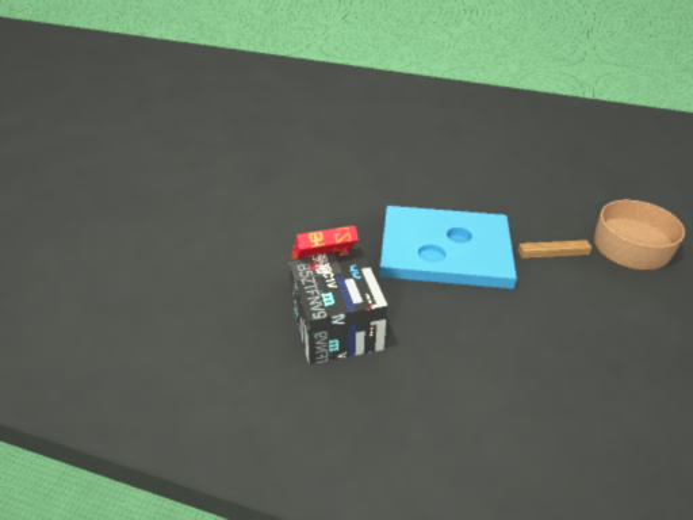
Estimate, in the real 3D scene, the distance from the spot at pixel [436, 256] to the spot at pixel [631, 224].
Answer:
189mm
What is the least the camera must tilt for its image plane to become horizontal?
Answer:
49 degrees
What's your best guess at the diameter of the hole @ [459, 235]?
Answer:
22mm
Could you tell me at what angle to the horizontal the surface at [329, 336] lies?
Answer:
90 degrees
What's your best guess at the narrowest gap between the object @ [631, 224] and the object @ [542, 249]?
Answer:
10mm
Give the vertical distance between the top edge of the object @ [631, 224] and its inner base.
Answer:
20mm
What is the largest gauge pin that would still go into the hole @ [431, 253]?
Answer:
23mm
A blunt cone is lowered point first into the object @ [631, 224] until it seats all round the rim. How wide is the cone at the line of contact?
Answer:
65mm
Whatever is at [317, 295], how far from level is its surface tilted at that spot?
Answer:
0 degrees
